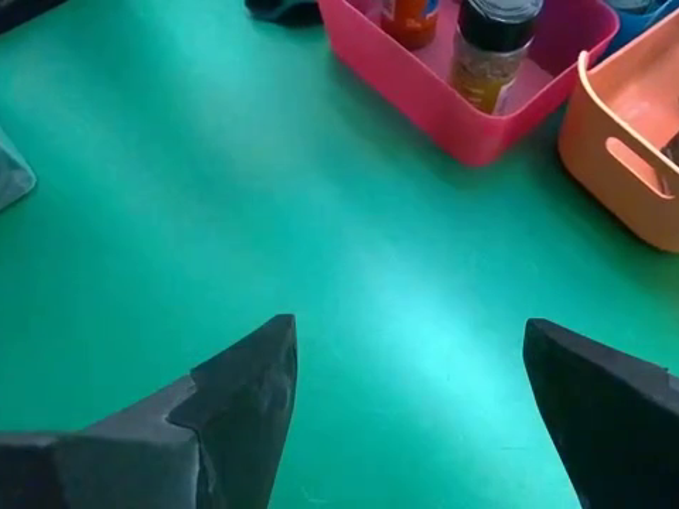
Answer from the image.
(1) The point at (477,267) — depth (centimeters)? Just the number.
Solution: 29.8
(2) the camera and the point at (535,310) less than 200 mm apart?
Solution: Nope.
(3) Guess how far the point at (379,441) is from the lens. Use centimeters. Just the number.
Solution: 26.3
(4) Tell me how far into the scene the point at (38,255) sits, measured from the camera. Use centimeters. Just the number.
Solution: 32.6
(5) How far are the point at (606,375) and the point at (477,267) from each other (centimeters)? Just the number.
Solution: 22.9
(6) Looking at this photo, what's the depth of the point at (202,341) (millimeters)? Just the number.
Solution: 294
